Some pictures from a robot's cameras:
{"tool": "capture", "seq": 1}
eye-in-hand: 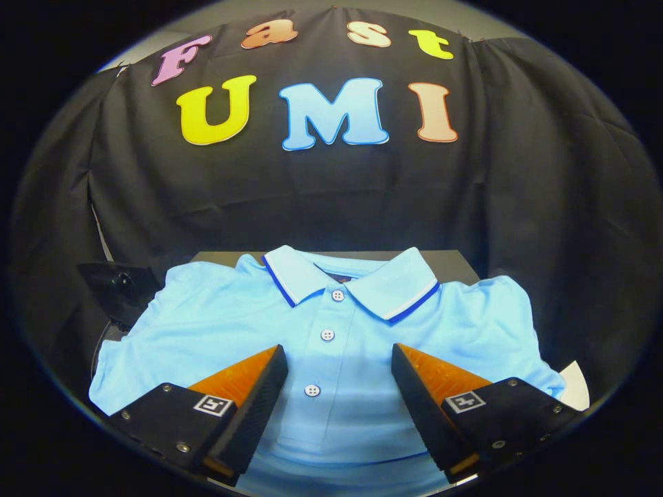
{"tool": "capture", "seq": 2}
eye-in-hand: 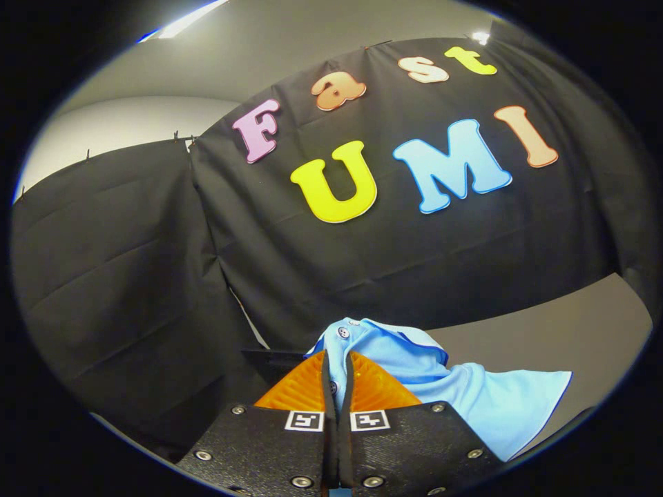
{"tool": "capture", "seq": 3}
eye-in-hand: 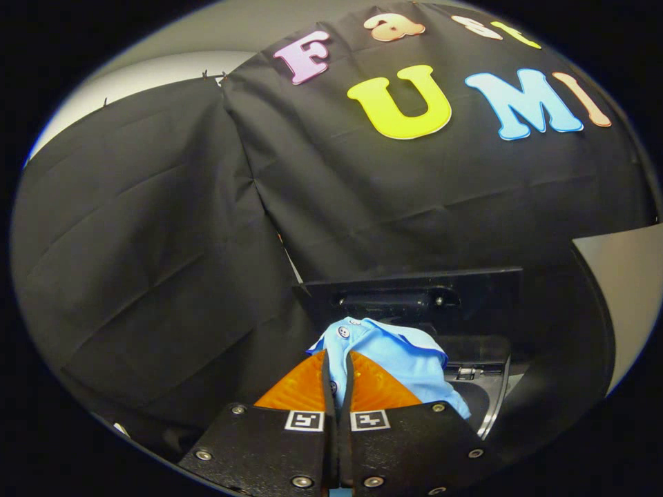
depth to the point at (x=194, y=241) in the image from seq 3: 677 millimetres
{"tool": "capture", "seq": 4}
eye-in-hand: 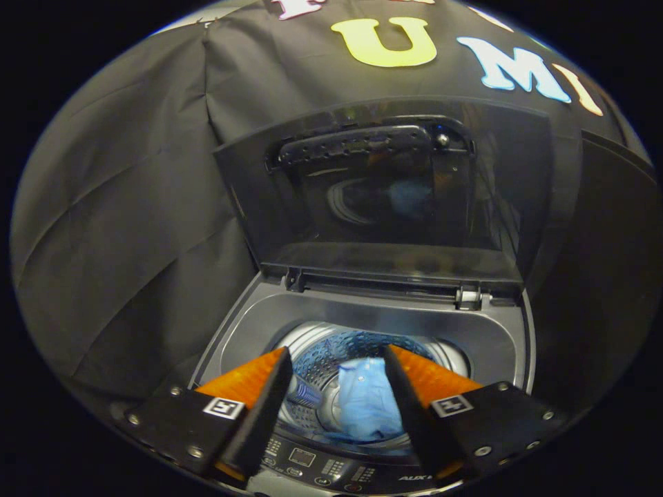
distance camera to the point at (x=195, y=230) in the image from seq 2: 954 millimetres
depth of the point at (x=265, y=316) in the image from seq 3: 774 millimetres
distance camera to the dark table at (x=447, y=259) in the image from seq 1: 289 millimetres
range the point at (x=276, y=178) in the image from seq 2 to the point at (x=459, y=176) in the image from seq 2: 748 millimetres
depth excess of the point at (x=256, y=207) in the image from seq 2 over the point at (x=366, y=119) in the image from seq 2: 185 millimetres
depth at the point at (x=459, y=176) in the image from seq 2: 675 millimetres
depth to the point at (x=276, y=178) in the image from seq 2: 945 millimetres
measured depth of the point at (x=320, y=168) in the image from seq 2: 880 millimetres
